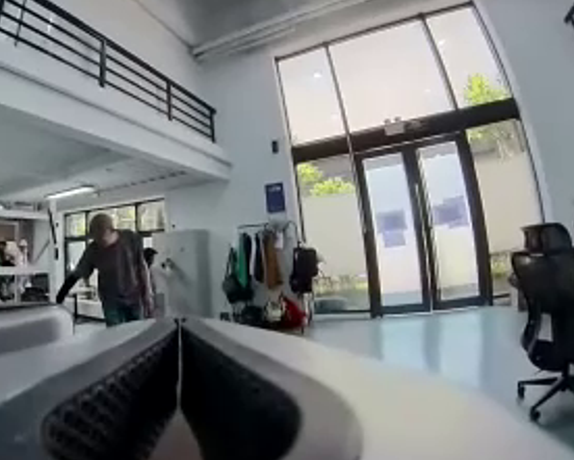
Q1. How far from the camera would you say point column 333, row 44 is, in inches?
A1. Roughly 193.3 in.

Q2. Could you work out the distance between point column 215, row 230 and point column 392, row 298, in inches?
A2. Roughly 113.8 in.

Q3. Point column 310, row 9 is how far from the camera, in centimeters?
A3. Roughly 426.2 cm.

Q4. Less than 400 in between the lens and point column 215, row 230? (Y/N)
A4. Y.

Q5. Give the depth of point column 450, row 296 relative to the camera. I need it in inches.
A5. Roughly 182.7 in.

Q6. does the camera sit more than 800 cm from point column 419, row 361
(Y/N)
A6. N.

